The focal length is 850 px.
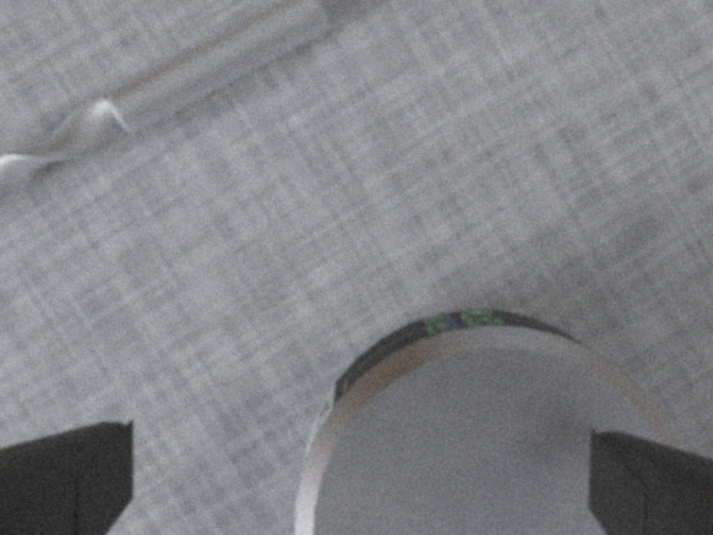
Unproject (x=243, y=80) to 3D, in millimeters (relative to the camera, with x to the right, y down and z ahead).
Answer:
(-27, -45, 205)

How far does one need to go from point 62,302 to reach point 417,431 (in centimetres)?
9.4

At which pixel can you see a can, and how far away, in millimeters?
[466, 459], 177 millimeters

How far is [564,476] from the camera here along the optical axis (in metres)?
0.177

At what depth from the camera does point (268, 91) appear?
20.5cm

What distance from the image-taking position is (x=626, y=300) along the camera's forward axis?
0.687 ft

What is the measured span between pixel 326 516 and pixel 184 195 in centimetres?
8.3

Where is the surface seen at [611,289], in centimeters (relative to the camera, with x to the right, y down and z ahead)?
(6.3, 0.6, 20.9)

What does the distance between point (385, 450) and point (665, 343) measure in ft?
0.264

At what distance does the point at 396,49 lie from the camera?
0.671ft

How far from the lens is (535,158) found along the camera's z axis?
0.207 m

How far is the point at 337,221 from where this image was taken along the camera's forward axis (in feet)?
0.682

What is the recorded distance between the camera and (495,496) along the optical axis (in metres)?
0.178

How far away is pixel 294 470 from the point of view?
0.213m

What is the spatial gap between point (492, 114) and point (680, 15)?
0.052 m
